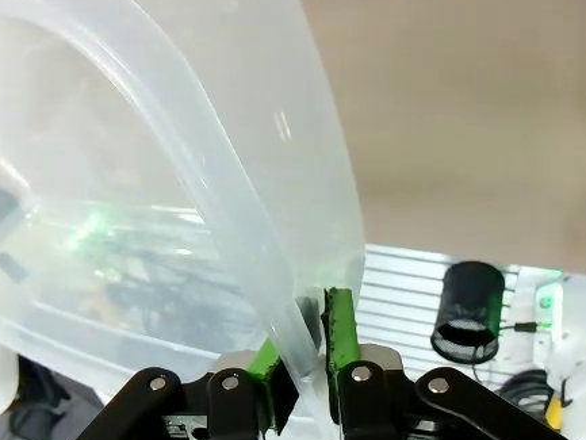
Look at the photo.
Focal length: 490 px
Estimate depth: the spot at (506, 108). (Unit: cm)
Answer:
The depth is 29.6 cm.
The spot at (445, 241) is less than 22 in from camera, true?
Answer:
Yes.
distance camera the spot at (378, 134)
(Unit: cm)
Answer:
The depth is 34.5 cm.
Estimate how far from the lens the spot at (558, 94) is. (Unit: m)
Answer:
Roughly 0.275 m from the viewpoint.
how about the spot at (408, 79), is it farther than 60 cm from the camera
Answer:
No.
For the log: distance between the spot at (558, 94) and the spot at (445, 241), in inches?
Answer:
I'd say 6.0 in.
